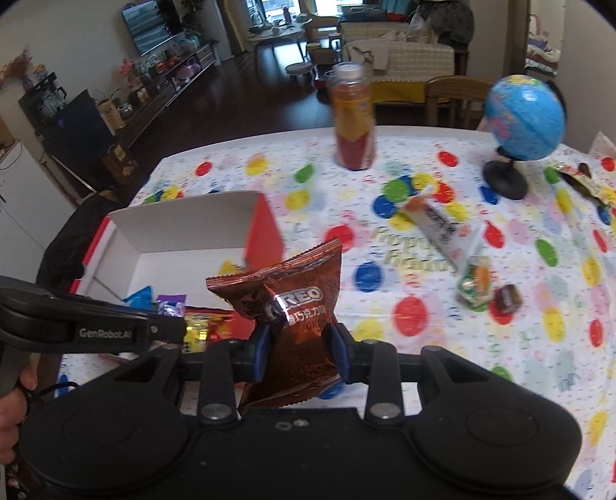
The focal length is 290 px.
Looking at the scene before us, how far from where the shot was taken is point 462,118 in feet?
5.048

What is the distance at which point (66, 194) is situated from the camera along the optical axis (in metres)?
1.666

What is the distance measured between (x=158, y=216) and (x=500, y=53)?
229.6 centimetres

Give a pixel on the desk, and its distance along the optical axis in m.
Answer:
[500,346], 0.276 m

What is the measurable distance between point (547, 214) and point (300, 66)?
2767 mm

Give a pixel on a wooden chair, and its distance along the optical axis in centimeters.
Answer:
[454,96], 66.5 centimeters

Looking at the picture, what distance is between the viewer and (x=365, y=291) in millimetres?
354

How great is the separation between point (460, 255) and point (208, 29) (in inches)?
189.66

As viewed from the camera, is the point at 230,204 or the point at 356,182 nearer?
the point at 230,204

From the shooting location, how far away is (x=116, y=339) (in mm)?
110

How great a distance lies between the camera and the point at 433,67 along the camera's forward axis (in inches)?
55.09

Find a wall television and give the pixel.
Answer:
(153, 23)

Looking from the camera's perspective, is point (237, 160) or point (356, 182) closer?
point (356, 182)

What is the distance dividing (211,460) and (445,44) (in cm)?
216.9

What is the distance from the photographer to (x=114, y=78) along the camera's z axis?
2.029 metres

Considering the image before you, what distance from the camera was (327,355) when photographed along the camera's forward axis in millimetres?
133

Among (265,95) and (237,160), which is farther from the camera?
(265,95)

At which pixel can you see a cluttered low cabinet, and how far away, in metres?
(166, 73), 2.484 metres

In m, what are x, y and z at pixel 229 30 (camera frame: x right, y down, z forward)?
(-1.154, -3.656, 3.331)

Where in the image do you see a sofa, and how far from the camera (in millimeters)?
(400, 46), 1352 millimeters

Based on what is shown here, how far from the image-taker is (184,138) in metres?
2.246

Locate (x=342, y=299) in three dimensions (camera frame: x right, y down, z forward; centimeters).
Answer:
(5.0, 4.7, 35.3)
